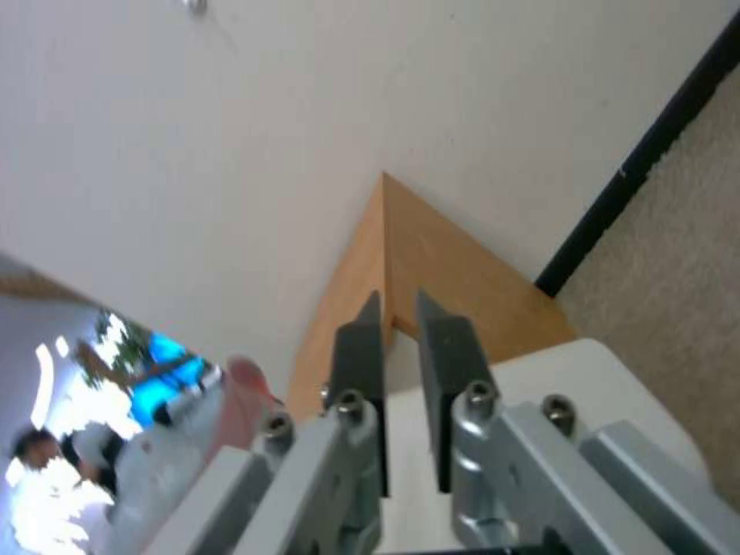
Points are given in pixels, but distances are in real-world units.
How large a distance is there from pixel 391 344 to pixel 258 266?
0.458 meters

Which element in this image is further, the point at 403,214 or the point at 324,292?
the point at 324,292

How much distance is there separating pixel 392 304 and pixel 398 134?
33.2cm

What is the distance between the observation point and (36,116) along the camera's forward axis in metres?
0.660

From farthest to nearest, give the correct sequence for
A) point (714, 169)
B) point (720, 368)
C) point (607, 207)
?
point (607, 207), point (714, 169), point (720, 368)

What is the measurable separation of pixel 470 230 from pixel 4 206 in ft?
3.046

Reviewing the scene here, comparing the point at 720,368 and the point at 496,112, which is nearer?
the point at 720,368

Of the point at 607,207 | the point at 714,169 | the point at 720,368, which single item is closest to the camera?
the point at 720,368

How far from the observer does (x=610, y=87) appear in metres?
0.639

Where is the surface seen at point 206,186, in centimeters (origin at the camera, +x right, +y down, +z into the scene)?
(-31.8, -13.5, 71.8)

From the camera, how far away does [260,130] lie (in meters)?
0.672

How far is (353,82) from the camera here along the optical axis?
2.090ft

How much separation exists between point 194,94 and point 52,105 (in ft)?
0.839

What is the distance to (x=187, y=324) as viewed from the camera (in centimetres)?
86.6

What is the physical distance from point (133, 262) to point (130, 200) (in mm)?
114

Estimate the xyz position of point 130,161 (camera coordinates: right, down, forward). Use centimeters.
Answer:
(-45.1, -16.6, 69.5)

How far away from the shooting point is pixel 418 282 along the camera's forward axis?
1.606 ft

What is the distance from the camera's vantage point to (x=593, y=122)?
0.664m

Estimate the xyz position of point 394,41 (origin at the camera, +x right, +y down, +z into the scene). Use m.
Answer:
(0.037, -0.292, 0.609)

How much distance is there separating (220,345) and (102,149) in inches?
15.31

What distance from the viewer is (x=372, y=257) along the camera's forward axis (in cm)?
52.5

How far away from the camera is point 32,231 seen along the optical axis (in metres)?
0.760

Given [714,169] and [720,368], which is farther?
[714,169]
